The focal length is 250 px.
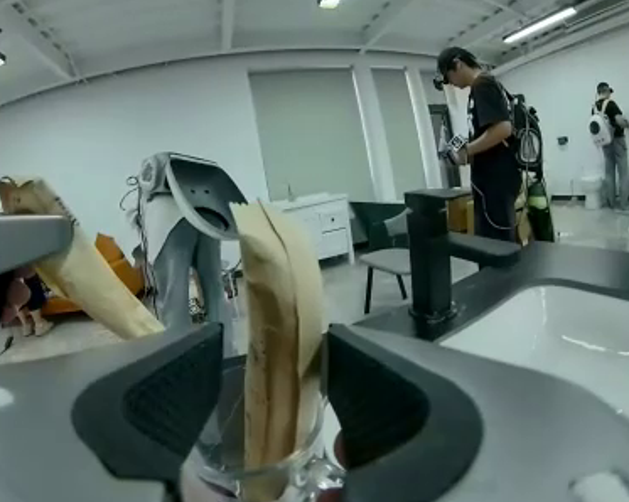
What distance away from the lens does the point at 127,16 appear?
1256mm

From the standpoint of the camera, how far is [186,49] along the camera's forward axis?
1.962m

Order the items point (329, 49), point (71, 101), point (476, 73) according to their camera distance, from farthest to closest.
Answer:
point (329, 49) → point (71, 101) → point (476, 73)

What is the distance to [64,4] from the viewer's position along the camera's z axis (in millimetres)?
795

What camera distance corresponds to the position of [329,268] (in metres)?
2.799

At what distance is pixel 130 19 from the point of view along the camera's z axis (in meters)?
1.319

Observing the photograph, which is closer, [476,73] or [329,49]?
[476,73]

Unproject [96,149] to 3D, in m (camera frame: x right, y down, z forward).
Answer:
(-2.368, -1.039, 2.016)

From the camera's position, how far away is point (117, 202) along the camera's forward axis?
225.2 cm

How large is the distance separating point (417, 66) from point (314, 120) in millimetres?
2014

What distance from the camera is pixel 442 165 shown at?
3.924m

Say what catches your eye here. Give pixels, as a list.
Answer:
- glass cup (285, 497)

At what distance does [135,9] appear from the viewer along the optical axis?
1.224 metres

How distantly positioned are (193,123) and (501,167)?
2747mm

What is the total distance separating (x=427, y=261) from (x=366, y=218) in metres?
2.627

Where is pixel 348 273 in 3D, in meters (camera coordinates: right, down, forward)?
(0.341, 0.232, 2.630)

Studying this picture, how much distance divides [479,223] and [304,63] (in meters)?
2.729

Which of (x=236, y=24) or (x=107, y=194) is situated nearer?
(x=236, y=24)
